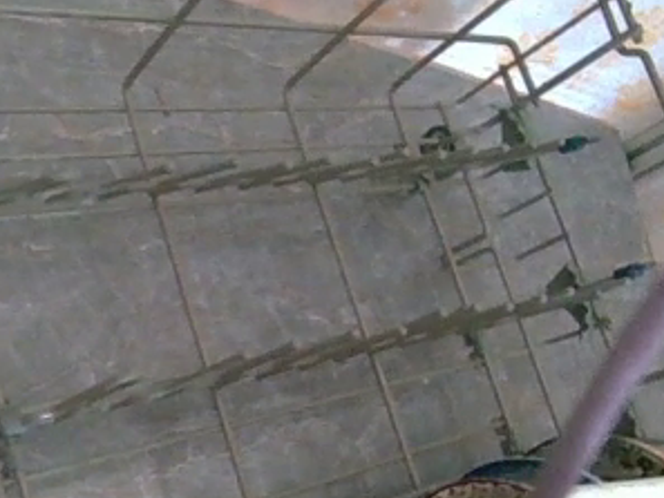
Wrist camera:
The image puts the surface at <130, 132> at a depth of 49.7 cm.
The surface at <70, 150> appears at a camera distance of 46.5 cm.
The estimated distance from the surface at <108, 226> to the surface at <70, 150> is 4.7 cm.
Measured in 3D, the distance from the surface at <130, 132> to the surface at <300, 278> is 13.1 cm.
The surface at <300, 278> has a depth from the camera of 53.4 cm.
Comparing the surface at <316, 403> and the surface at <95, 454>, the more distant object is the surface at <316, 403>.
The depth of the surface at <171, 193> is 49.7 cm.
